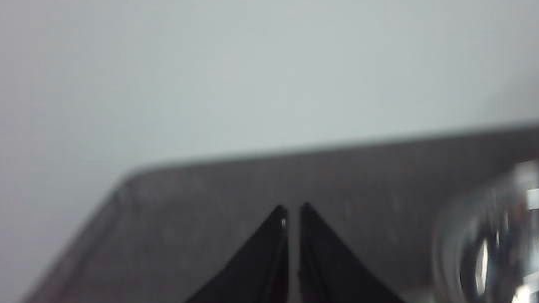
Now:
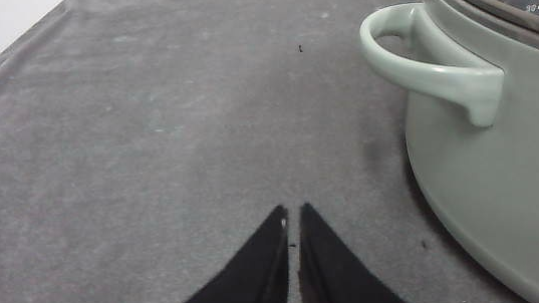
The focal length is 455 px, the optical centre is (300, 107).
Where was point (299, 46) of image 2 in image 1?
hidden
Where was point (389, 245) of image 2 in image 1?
out of view
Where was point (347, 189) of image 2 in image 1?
out of view
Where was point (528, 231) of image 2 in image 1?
out of view
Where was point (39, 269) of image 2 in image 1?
out of view
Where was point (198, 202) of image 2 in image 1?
out of view
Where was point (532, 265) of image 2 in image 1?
out of view
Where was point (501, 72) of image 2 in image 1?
out of view
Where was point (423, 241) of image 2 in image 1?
out of view
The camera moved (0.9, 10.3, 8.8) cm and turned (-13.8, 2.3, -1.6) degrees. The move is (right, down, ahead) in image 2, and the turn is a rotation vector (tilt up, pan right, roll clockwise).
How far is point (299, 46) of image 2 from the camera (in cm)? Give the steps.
In image 1: hidden, so can't triangulate
Estimated depth ≈ 48.3 cm
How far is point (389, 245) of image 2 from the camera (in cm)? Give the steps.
In image 1: out of view, so can't triangulate
Estimated depth ≈ 25.9 cm
